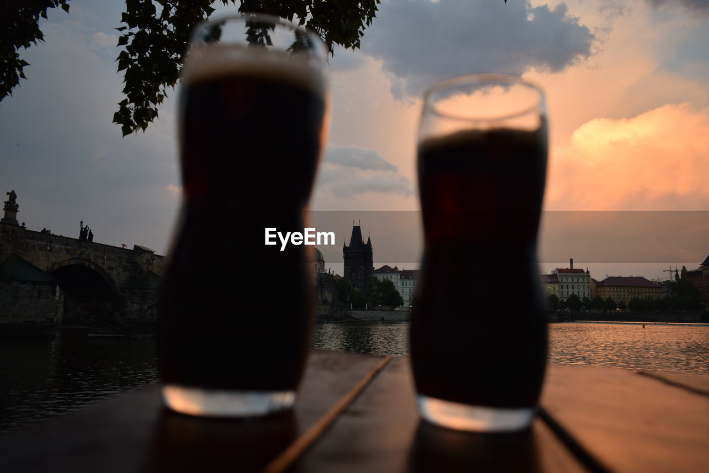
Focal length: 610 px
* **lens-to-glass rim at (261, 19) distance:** 29.7 centimeters
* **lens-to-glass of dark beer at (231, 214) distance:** 28.6 centimeters
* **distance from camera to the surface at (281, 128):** 28.9 centimeters
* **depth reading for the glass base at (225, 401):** 26.2 centimeters
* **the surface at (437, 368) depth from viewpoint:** 27.7 centimeters
